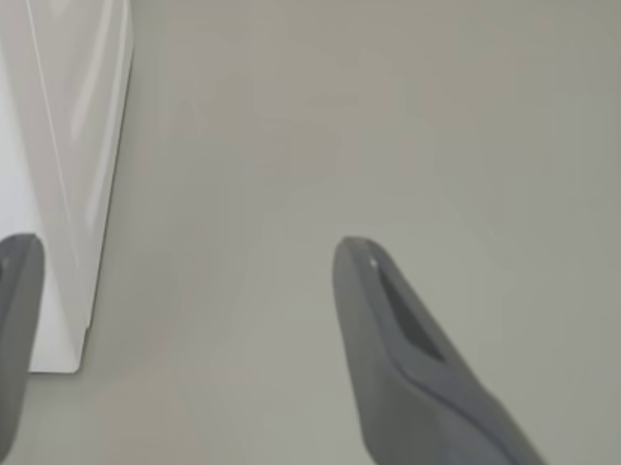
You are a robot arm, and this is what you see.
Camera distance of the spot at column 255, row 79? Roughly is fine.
About 0.72 m.
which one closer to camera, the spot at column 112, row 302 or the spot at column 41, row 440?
The spot at column 41, row 440.
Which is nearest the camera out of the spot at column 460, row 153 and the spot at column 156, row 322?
The spot at column 156, row 322.
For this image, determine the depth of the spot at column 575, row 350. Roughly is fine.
About 0.56 m.
